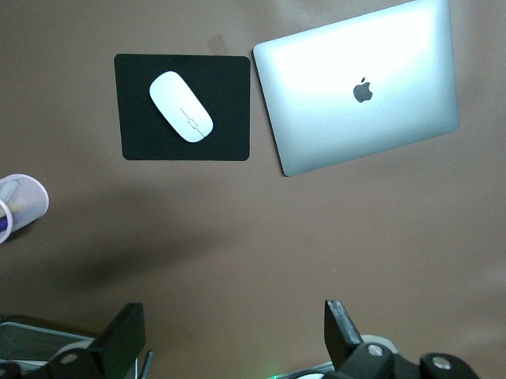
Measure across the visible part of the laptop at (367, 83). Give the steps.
Physical span: about 30.1 cm
Edges: (268, 111), (452, 60)
Apparent span = sqrt((452 - 268)^2 + (111 - 60)^2) = 191 px
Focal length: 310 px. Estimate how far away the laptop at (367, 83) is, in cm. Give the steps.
Distance = focal length * physical span / apparent span = 310 * 30.1 / 191 = 48.9 cm
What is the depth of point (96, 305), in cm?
56.9
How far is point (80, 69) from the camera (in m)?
0.46
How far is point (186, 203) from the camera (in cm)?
52.4
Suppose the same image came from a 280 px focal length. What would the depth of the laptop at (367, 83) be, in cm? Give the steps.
Distance = focal length * physical span / apparent span = 280 * 30.1 / 191 = 44.1 cm
